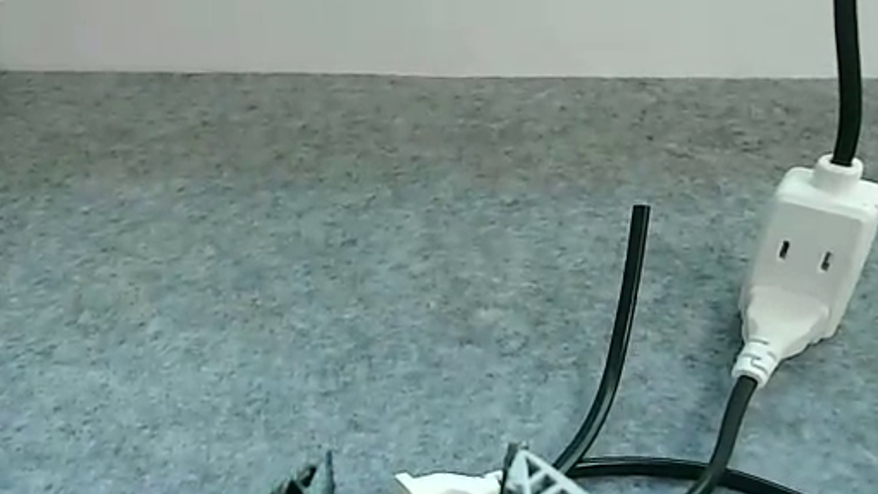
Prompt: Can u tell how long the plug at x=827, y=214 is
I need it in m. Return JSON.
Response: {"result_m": 0.062}

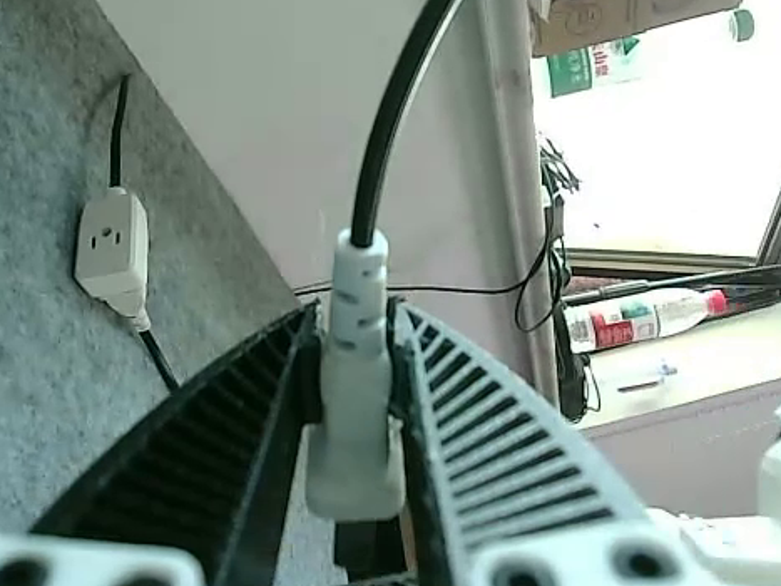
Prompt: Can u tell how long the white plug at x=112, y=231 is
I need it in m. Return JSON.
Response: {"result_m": 0.058}

